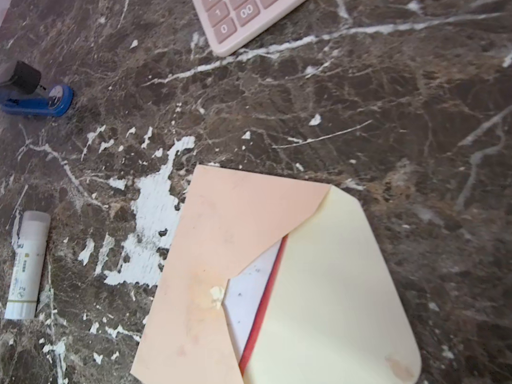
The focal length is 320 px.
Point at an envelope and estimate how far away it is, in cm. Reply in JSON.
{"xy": [333, 352], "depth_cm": 18.2}
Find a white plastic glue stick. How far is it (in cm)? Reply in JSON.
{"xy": [33, 227], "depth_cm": 32.1}
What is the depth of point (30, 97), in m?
0.365
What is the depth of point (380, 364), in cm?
16.9
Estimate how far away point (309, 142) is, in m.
0.221
